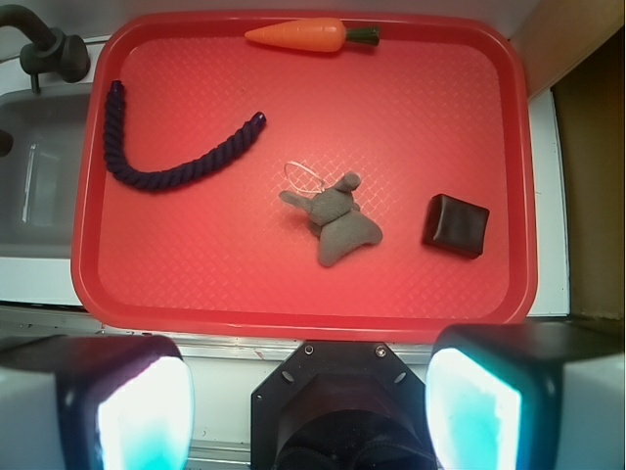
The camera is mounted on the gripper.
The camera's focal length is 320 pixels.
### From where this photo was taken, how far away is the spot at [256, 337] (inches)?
11.4 in

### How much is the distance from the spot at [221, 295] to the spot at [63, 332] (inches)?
6.4 in

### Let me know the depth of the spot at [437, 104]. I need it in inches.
12.1 in

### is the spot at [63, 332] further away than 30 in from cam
no

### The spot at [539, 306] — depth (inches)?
11.7 in

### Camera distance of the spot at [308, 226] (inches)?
11.7 in

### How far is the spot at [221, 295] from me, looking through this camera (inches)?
11.6 in

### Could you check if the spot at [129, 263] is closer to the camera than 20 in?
yes

